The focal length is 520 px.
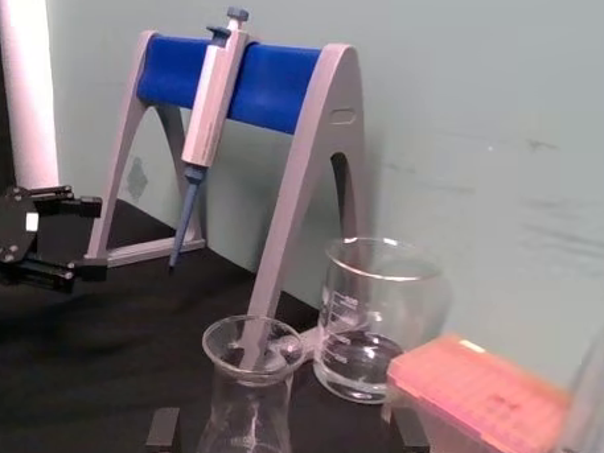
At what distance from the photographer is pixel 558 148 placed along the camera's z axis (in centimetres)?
38.9

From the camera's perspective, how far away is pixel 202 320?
0.527m

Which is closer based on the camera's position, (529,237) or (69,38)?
(529,237)

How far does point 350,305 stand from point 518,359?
0.480ft

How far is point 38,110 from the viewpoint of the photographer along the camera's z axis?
1020mm

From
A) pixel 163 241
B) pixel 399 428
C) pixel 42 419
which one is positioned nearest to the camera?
pixel 399 428

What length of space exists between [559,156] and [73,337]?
0.430 metres

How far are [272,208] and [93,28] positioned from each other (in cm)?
50.6

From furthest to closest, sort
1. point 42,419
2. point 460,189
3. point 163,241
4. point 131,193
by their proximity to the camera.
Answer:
point 131,193 → point 163,241 → point 460,189 → point 42,419

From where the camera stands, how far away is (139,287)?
577 mm

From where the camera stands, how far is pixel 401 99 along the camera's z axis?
1.561 feet

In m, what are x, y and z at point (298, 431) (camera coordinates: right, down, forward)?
(-0.003, 0.157, 0.391)

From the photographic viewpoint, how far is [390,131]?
48.8 cm

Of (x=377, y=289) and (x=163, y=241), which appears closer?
(x=377, y=289)

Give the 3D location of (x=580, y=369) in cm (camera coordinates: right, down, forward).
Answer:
(20.7, 10.7, 39.7)

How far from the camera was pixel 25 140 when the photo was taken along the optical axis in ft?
3.348

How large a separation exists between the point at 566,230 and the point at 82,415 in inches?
15.03

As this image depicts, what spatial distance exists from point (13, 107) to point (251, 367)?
3.202 feet

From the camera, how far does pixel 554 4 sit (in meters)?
0.378

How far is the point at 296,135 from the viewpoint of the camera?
1.339 ft

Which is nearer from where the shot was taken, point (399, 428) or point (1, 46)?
point (399, 428)

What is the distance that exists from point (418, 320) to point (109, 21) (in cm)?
69.3

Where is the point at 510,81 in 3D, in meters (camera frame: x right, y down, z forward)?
(0.154, -0.108, 0.406)
